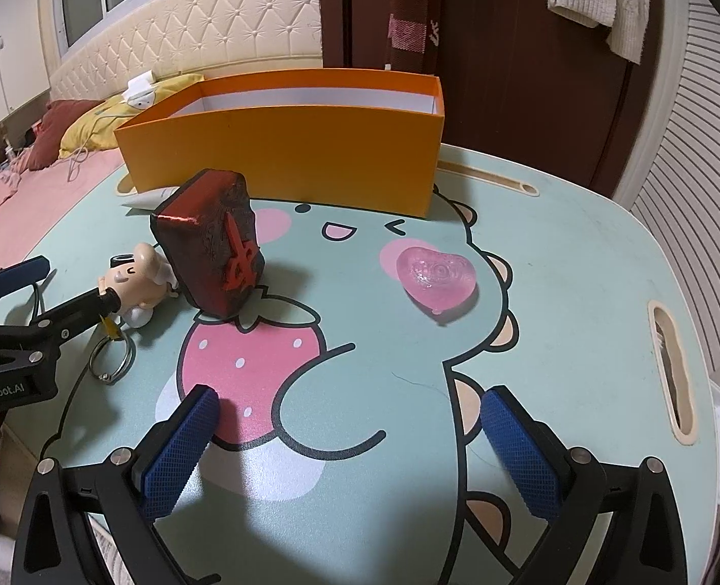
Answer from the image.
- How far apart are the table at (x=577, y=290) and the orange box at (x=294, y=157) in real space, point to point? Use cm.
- Roughly 18.6 centimeters in a straight line.
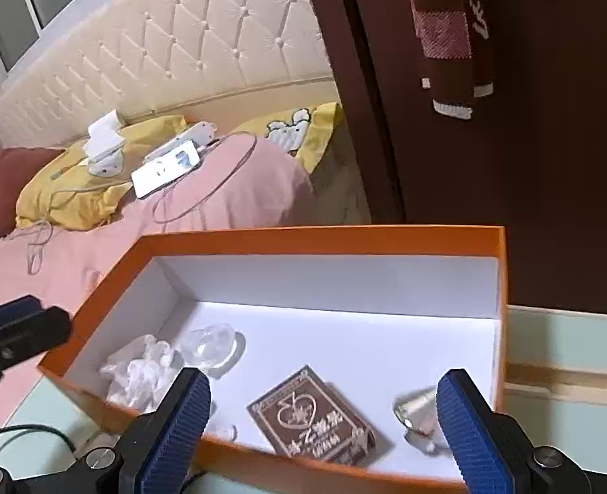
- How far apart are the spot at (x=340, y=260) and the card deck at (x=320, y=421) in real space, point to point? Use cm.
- Roughly 8.9 centimeters in a straight line.
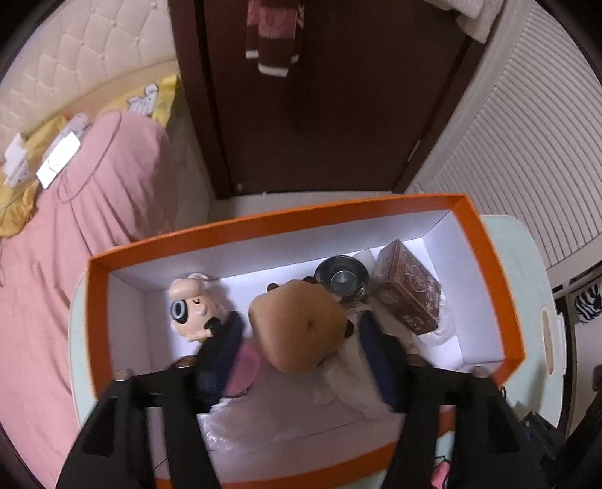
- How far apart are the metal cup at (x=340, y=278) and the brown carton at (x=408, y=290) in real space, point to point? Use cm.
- Roughly 4.3 centimeters in a straight line.
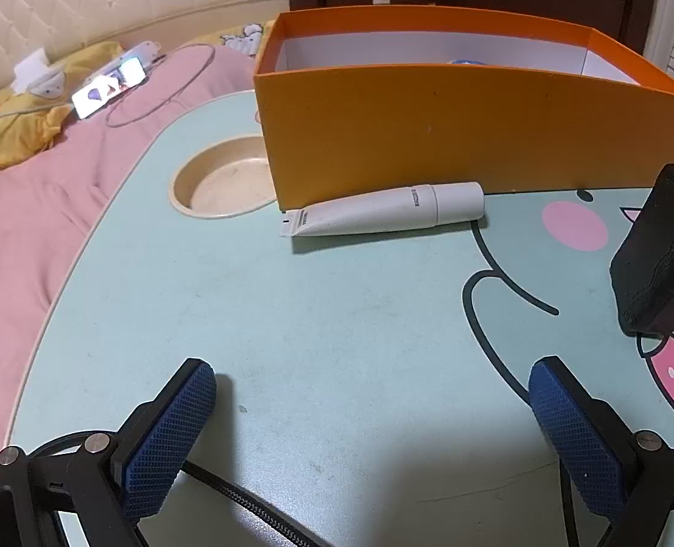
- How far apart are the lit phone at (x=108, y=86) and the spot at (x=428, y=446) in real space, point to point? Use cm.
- Roughly 78.8 centimeters in a straight line.
